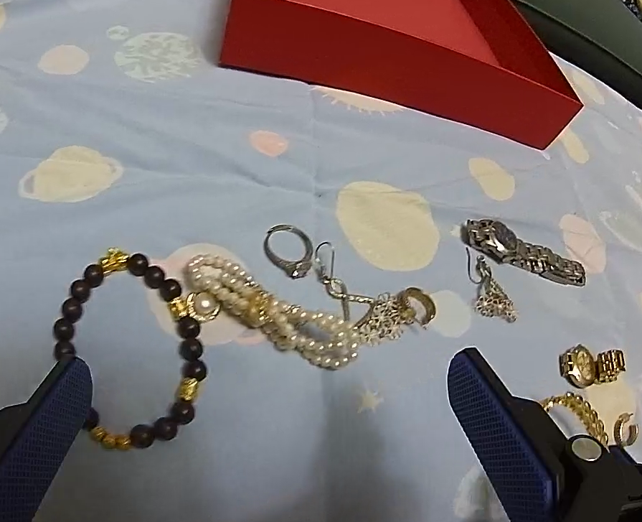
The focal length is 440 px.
- Depth estimate for point column 546, row 355, please. No need to be exact.
- 20 cm.
- Where along the depth axis is point column 463, row 201, counting from the camera? No need to be exact.
- 24 cm.
- Please compute the straight-line distance between point column 463, row 201 and point column 546, row 355. No need to be exact.
- 9 cm.
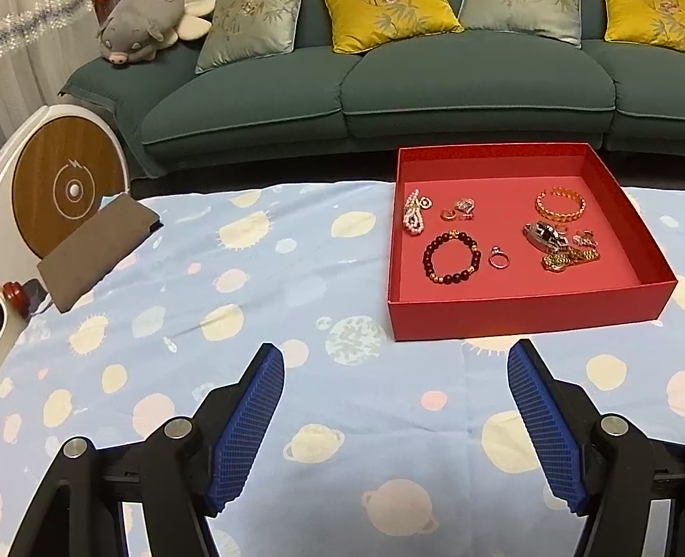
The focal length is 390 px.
- Depth estimate for point column 382, row 239, please. No need to be exact.
- 41 cm.
- Where along the depth axis is point column 201, row 288, counting from the camera? No need to be exact.
- 41 cm.
- Please compute the straight-line distance between point column 270, row 502 and point column 269, row 0. No need to be exact.
- 145 cm.
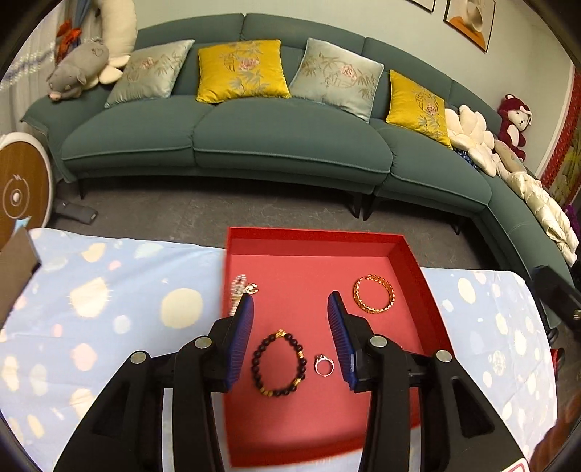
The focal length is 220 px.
- Depth estimate for point column 376, row 323, please. No need to be exact.
- 25 cm.
- Where along the depth axis is point column 128, row 187, counting from the camera? No need to be exact.
- 91 cm.
- Please compute the straight-line distance between point column 215, row 151 and point column 423, row 235. No need to be exact.
- 104 cm.
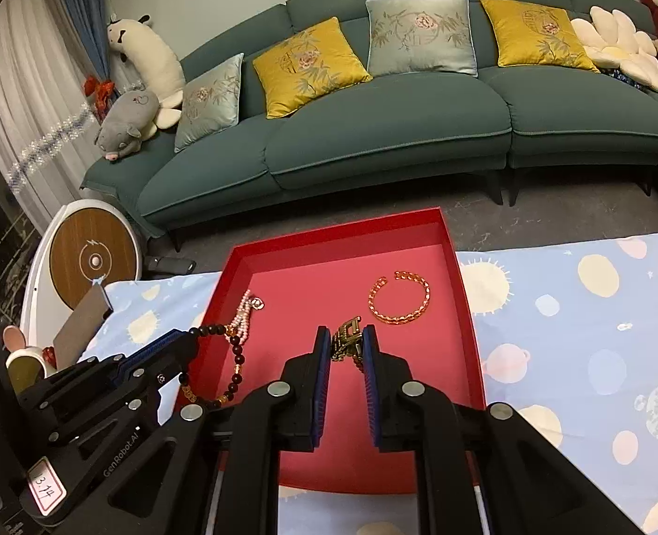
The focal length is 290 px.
- Depth estimate for point column 489, row 70, please. No need to be exact.
- 73 cm.
- Where along the depth axis is point column 459, row 343, counting from the camera? No need to be exact.
- 22 cm.
- Please compute the straight-line distance between point column 263, row 343 and point column 489, row 70. No need to be exact.
- 110 cm.
